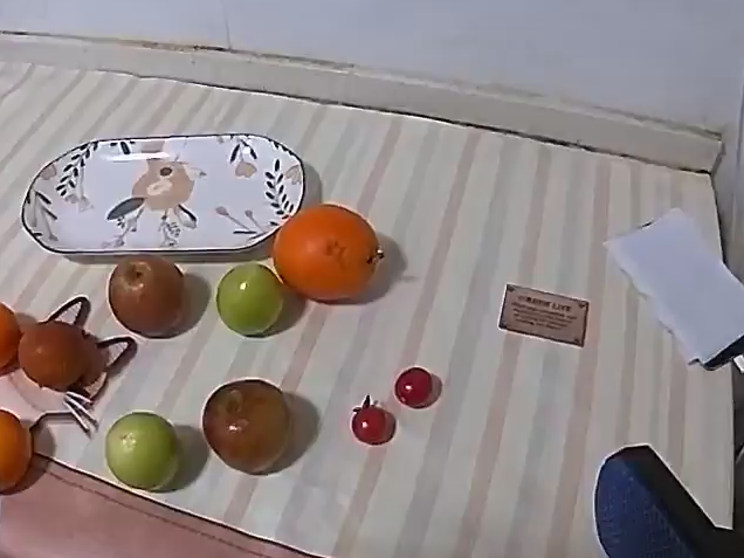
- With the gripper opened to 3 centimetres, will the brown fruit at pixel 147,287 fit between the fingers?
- no
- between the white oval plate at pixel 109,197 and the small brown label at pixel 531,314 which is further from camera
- the white oval plate
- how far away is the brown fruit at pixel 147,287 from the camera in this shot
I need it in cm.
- 56.7 centimetres
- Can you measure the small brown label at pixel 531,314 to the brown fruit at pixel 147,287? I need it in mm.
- 317 millimetres
